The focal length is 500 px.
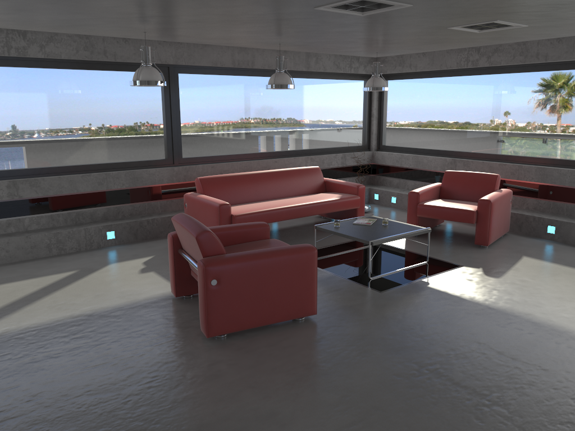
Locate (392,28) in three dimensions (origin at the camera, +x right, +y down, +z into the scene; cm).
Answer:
(109, -194, 517)

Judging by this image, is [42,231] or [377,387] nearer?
[377,387]

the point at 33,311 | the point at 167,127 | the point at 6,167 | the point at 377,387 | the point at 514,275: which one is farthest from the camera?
the point at 167,127

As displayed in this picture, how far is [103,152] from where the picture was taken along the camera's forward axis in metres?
6.98

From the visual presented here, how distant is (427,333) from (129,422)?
242 centimetres

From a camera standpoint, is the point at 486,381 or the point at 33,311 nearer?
the point at 486,381

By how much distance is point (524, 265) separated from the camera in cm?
589

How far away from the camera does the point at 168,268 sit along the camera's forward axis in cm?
584

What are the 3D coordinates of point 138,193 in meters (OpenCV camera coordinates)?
(-2.16, -0.32, 7.24)

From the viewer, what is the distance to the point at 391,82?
965 cm

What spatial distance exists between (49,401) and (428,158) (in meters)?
7.39

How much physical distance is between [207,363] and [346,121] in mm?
6858

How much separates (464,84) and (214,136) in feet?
14.1

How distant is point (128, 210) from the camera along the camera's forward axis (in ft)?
23.6

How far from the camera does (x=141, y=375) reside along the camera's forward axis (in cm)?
352

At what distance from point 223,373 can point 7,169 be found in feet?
14.7

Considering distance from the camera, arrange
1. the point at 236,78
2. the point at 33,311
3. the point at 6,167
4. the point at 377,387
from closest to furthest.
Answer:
1. the point at 377,387
2. the point at 33,311
3. the point at 6,167
4. the point at 236,78

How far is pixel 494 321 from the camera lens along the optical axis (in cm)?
437

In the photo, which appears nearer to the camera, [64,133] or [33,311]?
[33,311]

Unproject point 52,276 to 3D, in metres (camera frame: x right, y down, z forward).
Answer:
(-2.63, 0.69, 5.56)

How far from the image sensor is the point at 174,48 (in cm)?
719

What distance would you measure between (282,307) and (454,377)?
1.47m

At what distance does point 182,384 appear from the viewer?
3.39m
